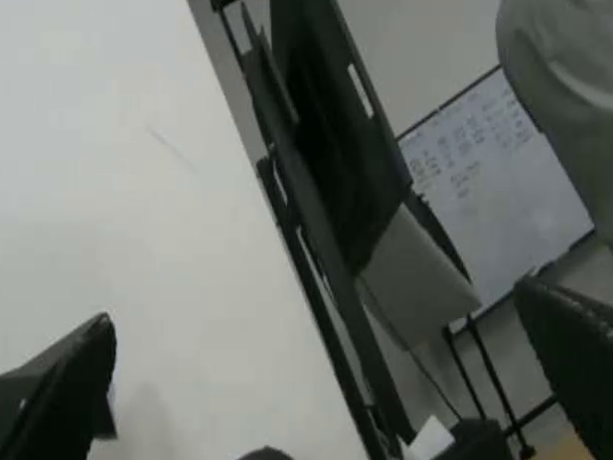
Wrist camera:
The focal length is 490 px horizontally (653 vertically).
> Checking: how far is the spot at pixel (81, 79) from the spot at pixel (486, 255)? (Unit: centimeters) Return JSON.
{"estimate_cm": 238.4}
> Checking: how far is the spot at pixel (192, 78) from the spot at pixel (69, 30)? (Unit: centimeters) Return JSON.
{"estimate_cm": 26.7}
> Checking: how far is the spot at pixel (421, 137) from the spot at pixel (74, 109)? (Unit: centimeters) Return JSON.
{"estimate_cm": 228.6}
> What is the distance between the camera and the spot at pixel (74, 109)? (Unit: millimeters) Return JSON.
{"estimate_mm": 908}
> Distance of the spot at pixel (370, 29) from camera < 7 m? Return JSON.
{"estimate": true}
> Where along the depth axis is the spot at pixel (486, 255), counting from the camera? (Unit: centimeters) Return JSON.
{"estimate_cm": 278.6}
